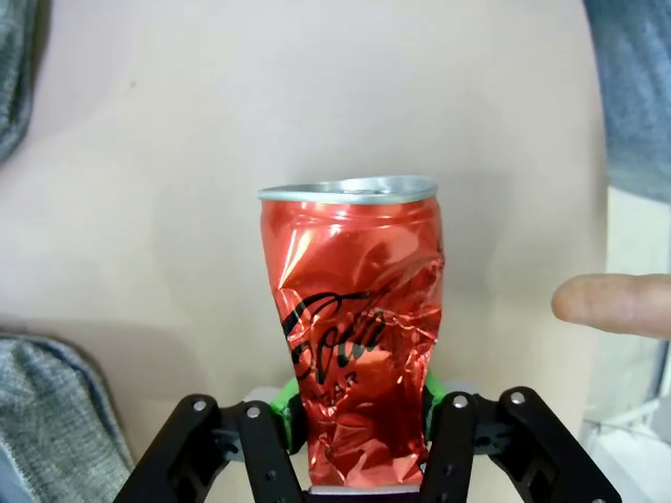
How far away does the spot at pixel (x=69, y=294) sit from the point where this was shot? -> About 15.1 cm.
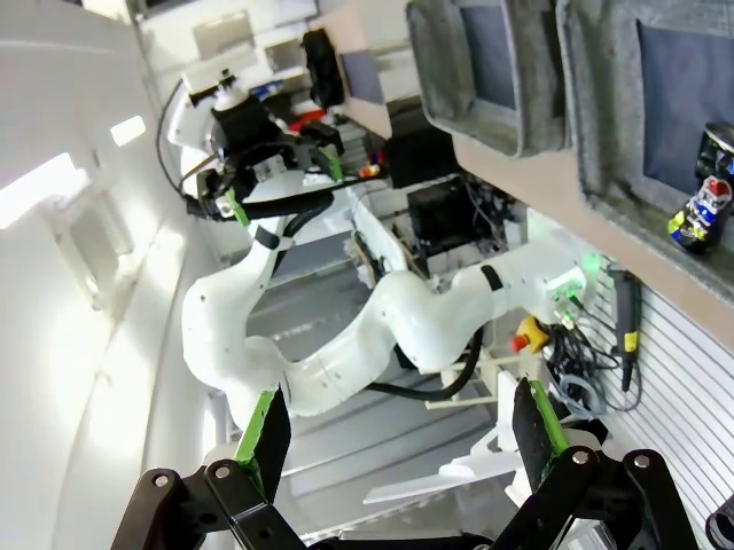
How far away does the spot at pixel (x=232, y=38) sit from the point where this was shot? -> About 469.5 cm.
